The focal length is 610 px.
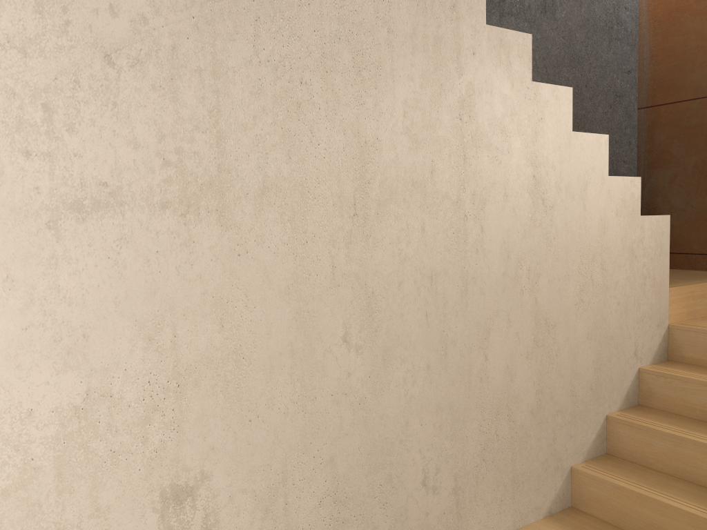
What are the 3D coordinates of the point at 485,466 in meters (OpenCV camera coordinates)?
(0.51, 0.78, 2.37)

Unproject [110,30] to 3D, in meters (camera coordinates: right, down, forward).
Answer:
(-0.61, -0.59, 1.55)

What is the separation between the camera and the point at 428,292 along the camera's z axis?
2.17m

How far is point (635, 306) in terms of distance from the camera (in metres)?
2.87

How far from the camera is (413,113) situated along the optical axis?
6.87 ft

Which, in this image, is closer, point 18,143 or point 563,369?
point 18,143

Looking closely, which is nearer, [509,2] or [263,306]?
[263,306]

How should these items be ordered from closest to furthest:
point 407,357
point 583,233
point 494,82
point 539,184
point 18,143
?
point 18,143, point 407,357, point 494,82, point 539,184, point 583,233

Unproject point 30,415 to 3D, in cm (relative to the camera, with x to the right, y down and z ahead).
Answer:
(-79, 37, 149)

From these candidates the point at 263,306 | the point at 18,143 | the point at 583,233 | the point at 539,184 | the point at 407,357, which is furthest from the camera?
the point at 583,233

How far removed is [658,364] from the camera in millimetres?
2959

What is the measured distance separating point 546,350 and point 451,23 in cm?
135

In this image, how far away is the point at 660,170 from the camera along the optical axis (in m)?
4.05

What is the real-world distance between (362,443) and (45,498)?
37.4 inches

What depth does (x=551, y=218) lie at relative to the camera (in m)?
2.51

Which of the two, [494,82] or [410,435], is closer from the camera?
[410,435]

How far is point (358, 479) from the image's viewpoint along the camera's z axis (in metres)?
2.04

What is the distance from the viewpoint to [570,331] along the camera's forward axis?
262cm

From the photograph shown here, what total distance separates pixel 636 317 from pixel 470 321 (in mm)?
1076

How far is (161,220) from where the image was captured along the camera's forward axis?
1.64m

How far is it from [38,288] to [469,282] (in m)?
1.43

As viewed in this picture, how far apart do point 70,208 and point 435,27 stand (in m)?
1.35

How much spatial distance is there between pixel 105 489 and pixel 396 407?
95 centimetres
